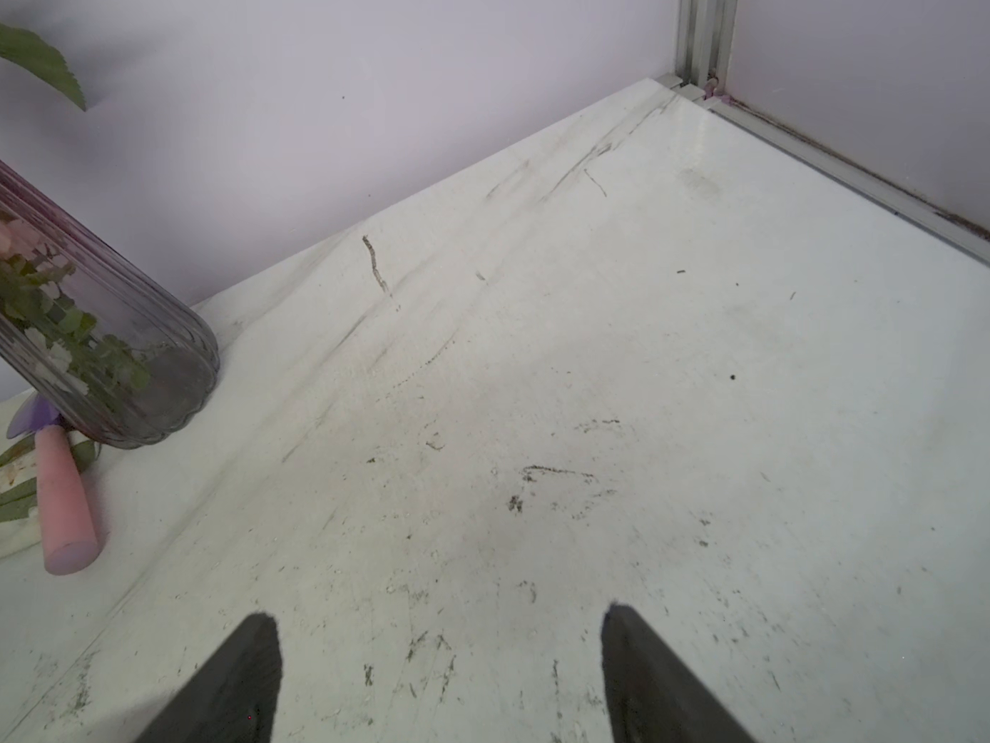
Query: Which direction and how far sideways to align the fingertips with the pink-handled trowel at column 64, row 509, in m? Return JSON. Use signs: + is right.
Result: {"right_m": -0.219}
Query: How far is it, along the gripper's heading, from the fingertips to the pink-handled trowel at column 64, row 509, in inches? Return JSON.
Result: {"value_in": 6.3}
